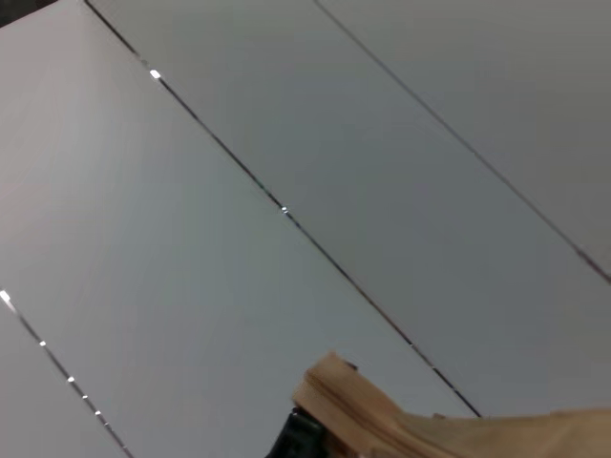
depth of pixel (55, 79)
(in inches) Roughly is fine.
38
depth of pixel (389, 20)
(in inches) Roughly is fine.
22
depth of pixel (462, 253)
(in inches) Roughly is fine.
27
depth of pixel (562, 286)
(in inches) Roughly is fine.
23
depth of pixel (177, 401)
(in inches) Roughly is fine.
32
depth of pixel (304, 90)
(in inches) Roughly is fine.
29
How far is pixel (373, 178) from me, looking through this camera (inches)? Roughly is fine.
29
Measure how far pixel (373, 178) and pixel (389, 20) are from each other. (in inches) Roughly is fine.
9
